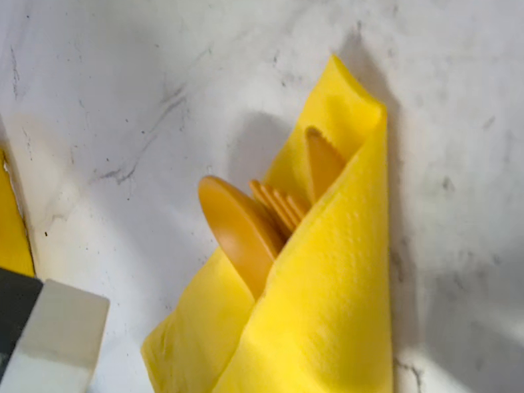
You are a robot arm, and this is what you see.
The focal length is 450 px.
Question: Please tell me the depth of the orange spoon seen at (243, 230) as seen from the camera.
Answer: 12.0 cm

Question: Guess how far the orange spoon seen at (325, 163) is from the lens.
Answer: 10.3 cm

